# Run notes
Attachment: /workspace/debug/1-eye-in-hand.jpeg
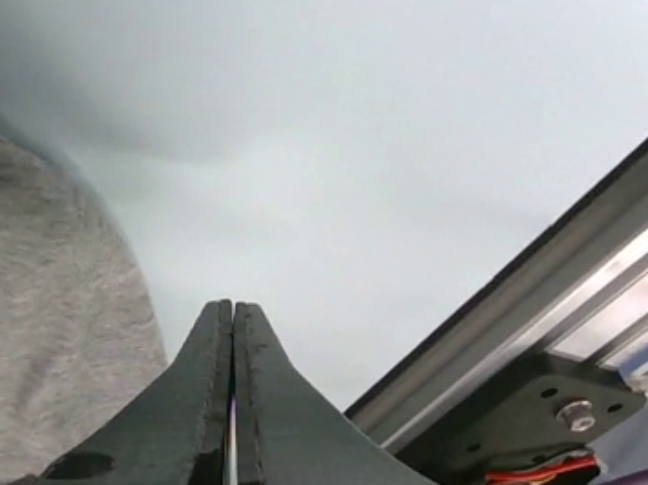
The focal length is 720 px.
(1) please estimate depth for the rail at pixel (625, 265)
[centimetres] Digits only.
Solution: 27
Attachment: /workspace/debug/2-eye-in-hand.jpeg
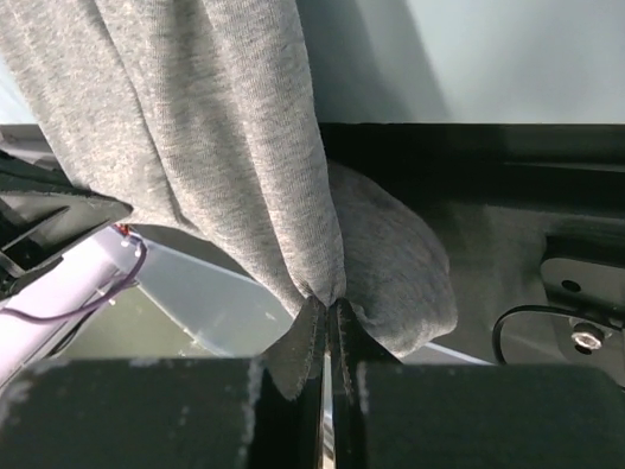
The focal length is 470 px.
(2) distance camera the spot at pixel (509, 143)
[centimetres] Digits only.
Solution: 16
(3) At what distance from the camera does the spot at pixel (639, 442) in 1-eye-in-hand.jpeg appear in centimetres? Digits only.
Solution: 35
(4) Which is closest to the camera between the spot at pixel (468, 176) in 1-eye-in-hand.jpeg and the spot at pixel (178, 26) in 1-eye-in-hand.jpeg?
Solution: spot at pixel (178, 26) in 1-eye-in-hand.jpeg
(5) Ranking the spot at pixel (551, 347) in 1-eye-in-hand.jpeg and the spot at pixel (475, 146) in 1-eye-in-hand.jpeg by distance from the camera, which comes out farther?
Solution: spot at pixel (551, 347) in 1-eye-in-hand.jpeg
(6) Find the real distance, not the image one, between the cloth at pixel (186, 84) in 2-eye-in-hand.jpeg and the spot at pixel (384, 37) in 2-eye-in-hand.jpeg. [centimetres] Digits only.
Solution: 8
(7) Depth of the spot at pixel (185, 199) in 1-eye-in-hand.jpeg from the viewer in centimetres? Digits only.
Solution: 20
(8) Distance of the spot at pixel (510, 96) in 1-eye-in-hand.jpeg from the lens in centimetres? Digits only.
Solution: 22
